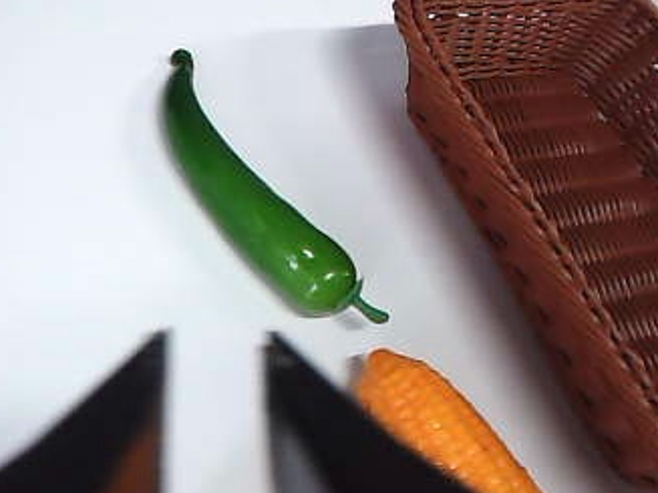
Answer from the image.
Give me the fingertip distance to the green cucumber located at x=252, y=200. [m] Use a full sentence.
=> The straight-line distance between the gripper tips and the green cucumber located at x=252, y=200 is 0.275 meters.
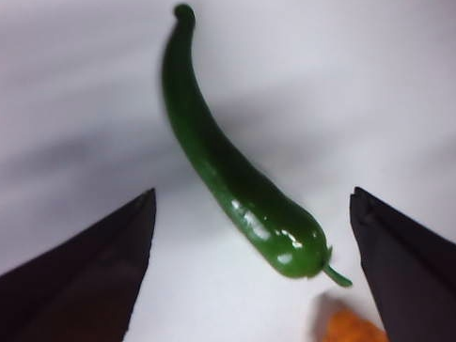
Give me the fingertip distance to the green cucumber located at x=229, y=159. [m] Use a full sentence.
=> The straight-line distance between the gripper tips and the green cucumber located at x=229, y=159 is 0.084 meters.
